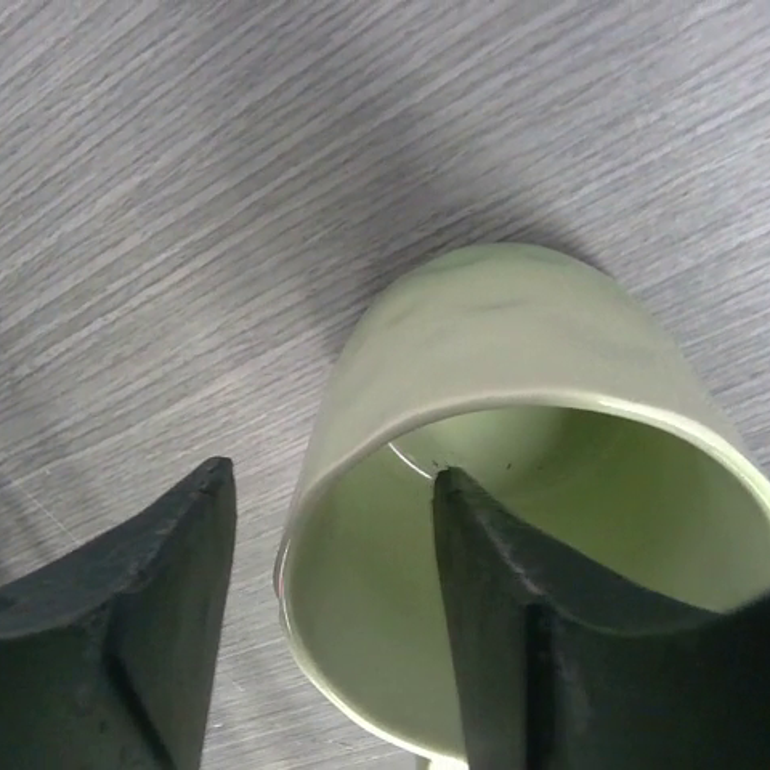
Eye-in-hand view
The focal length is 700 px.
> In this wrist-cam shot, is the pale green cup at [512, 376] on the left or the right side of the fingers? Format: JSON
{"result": "right"}
